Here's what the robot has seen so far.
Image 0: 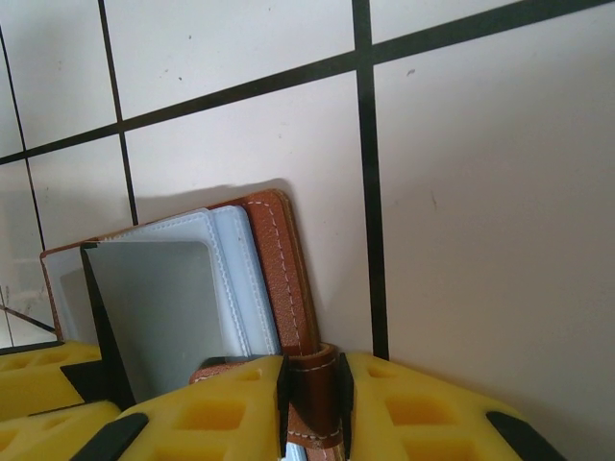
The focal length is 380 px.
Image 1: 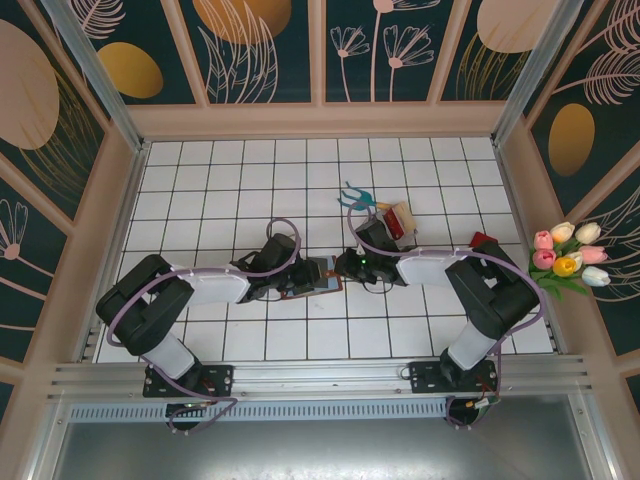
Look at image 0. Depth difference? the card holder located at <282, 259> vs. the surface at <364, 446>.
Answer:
about 0.028 m
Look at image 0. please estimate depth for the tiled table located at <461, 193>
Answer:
about 0.071 m
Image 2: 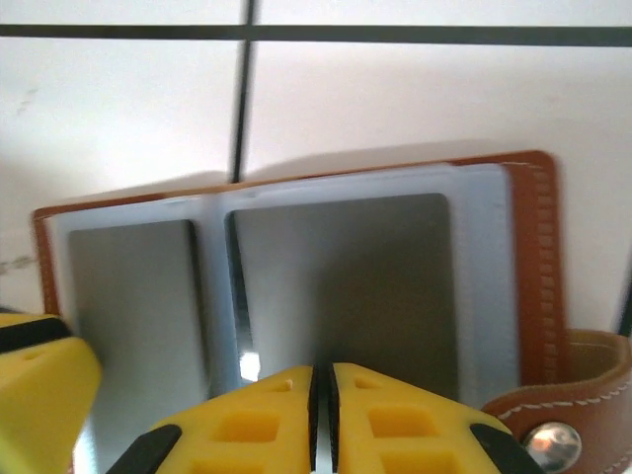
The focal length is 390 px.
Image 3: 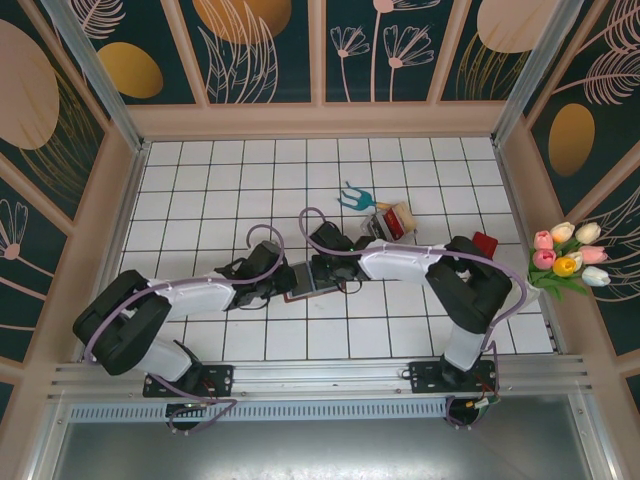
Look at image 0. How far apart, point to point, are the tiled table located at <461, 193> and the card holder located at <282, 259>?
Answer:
about 0.044 m
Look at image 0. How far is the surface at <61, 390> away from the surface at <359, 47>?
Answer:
about 0.146 m
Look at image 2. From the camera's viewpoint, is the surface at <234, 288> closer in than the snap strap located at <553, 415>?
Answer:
no
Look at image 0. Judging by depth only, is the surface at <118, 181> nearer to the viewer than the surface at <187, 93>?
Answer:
no
